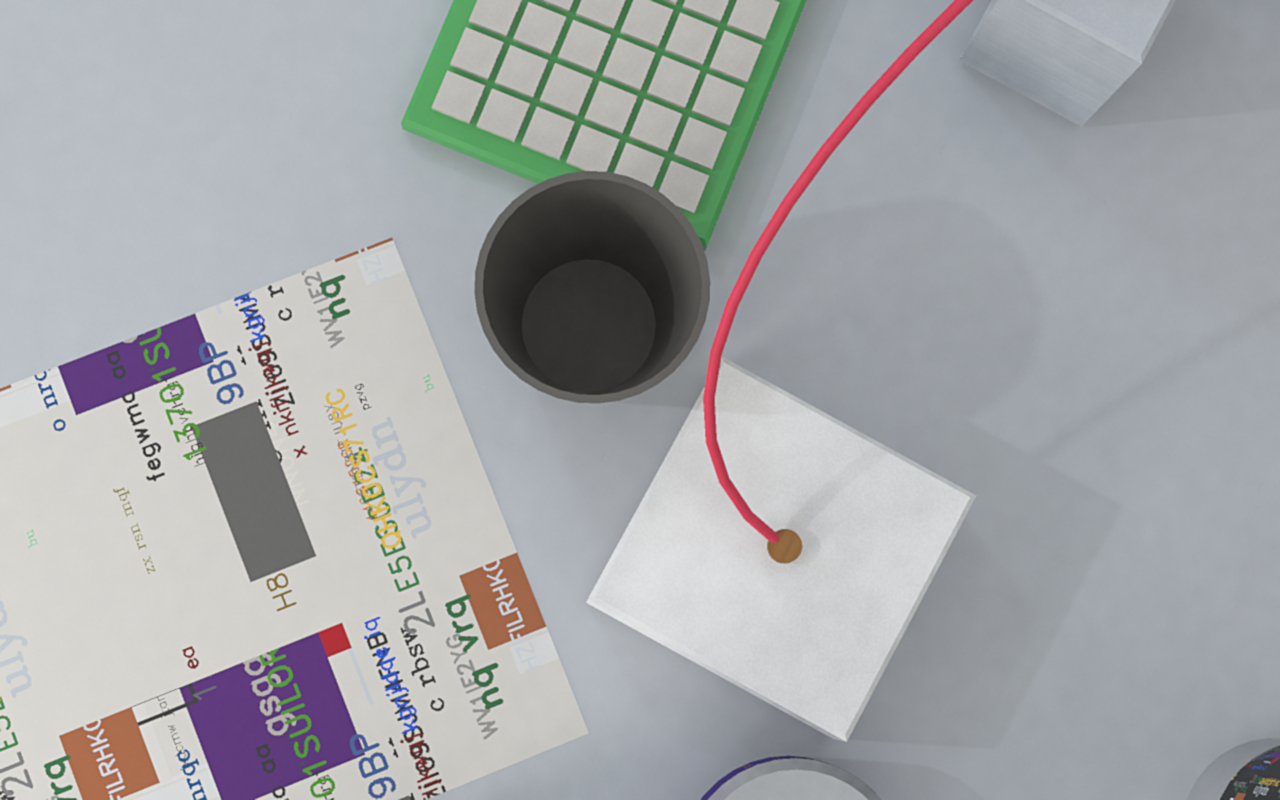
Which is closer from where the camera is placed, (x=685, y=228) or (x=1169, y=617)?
(x=685, y=228)

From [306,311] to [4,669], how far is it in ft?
0.591

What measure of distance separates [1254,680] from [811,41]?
0.309 meters

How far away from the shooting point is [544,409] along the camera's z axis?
0.866 m

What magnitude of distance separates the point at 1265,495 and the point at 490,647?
1.026ft

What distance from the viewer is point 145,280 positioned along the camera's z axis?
0.866 meters

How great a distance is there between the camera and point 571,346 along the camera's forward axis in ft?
2.839

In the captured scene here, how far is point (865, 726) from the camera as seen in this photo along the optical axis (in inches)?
33.68

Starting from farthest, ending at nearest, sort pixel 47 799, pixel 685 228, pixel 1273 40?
pixel 1273 40, pixel 47 799, pixel 685 228

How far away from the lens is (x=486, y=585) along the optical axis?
85.6 centimetres

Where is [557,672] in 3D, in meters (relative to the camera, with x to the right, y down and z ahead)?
(-0.032, 0.106, 0.853)

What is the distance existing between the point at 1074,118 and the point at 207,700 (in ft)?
1.352

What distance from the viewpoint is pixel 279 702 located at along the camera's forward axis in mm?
848

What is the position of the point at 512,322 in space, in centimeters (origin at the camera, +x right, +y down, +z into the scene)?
(-4.9, -3.0, 84.2)

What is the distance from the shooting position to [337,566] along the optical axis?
855mm

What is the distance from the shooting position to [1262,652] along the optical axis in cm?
86.5

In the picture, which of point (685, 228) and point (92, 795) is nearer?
point (685, 228)

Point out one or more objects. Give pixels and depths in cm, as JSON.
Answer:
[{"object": "cup", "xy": [592, 287], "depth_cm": 86.9}]
